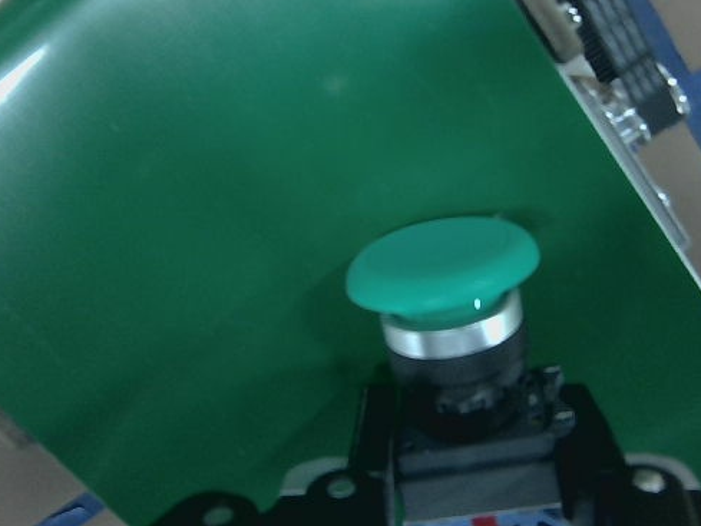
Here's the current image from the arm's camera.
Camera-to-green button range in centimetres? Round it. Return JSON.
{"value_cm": 13}
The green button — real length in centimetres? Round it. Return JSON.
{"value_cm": 4}
